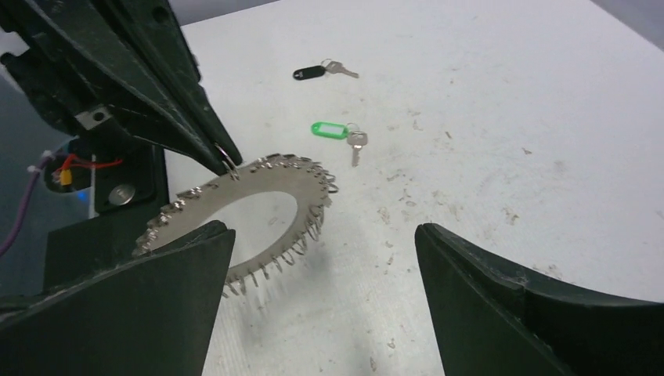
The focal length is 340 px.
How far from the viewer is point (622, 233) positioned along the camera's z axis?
0.342 meters

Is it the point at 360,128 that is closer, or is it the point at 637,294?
the point at 637,294

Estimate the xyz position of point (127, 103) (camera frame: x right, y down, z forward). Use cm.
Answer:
(-10.9, -4.5, 18.2)

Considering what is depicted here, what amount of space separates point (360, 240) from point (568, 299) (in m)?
0.298

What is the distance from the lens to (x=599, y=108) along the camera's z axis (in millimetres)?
430

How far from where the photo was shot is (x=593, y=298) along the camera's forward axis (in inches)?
2.42

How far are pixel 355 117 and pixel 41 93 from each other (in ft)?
1.092

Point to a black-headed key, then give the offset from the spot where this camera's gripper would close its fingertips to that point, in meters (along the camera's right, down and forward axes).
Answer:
[309,73], offset (-0.026, -0.185, 0.348)

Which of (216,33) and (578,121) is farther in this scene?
(216,33)

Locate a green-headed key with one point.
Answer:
[329, 129]

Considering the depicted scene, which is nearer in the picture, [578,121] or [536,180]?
[536,180]

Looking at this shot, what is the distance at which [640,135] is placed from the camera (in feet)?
1.323

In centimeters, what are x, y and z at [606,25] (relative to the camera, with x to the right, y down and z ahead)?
(42.3, -24.7, 51.3)

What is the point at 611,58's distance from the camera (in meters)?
0.476

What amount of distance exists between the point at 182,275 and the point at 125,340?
0.029 meters

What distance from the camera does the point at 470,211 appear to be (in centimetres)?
36.6

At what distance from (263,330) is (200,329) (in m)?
0.223

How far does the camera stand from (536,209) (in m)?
0.362

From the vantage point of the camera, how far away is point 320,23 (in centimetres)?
56.4

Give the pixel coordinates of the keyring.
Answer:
(275, 176)
